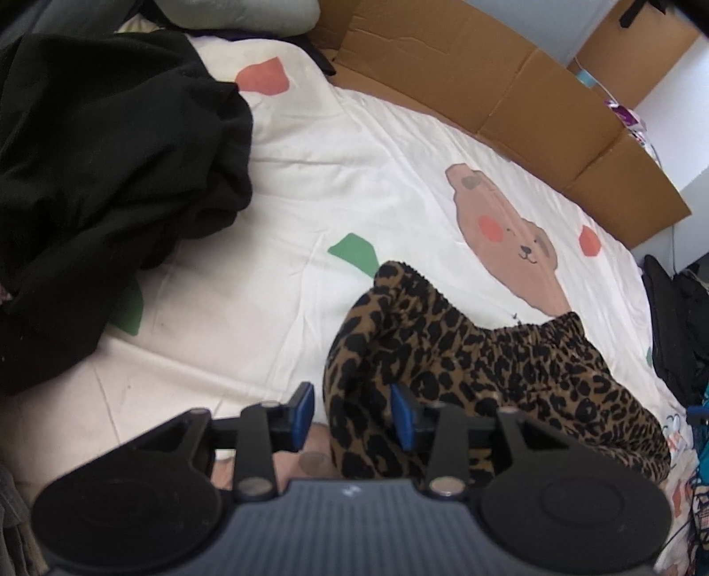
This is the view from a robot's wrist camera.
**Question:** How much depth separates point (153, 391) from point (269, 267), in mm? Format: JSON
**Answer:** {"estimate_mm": 62}

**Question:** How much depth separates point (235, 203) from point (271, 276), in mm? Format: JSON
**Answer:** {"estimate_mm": 42}

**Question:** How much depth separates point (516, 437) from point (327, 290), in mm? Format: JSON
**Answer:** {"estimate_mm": 176}

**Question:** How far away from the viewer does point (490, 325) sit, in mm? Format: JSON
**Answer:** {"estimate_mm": 282}

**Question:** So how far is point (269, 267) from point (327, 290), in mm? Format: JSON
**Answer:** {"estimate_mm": 48}

